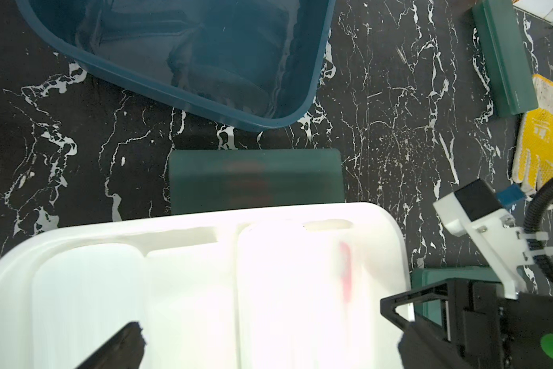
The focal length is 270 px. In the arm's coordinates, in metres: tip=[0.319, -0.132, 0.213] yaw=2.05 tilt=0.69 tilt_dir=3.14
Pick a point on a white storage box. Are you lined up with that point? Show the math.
White storage box: pixel (252, 293)
Where the gripper would land if it went straight down: (210, 266)
Gap right in the picture ≈ 0.041 m
Gap up in the picture ≈ -0.027 m
Picture right, in the arm's axes = (cos(yaw), sin(yaw)) = (cos(2.05), sin(2.05)) = (-0.461, 0.887)
Picture up, in the arm's axes = (-sin(yaw), cos(yaw)) = (-0.887, -0.461)
Move = gap right × picture right + gap up × picture up = 0.041 × (-0.461, 0.887) + (-0.027) × (-0.887, -0.461) = (0.005, 0.049) m
Target = tip + move = (0.319, -0.132) + (0.005, 0.049) = (0.324, -0.083) m
Length of the move = √(0.005² + 0.049²) = 0.049 m
Lined up (within 0.02 m)? 0.049 ≥ 0.02, so no
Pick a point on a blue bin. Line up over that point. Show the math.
Blue bin: pixel (204, 30)
Where the gripper would land if it went straight down: (210, 266)
Gap right in the picture ≈ -0.009 m
Gap up in the picture ≈ 0.243 m
Picture right, in the arm's axes = (cos(yaw), sin(yaw)) = (cos(2.05), sin(2.05)) = (-0.461, 0.887)
Picture up, in the arm's axes = (-sin(yaw), cos(yaw)) = (-0.887, -0.461)
Move = gap right × picture right + gap up × picture up = -0.009 × (-0.461, 0.887) + 0.243 × (-0.887, -0.461) = (-0.211, -0.120) m
Target = tip + move = (0.319, -0.132) + (-0.211, -0.120) = (0.108, -0.252) m
Length of the move = √((-0.211)² + (-0.120)²) = 0.243 m
Lined up already (within 0.02 m)? 0.243 ≥ 0.02, so no
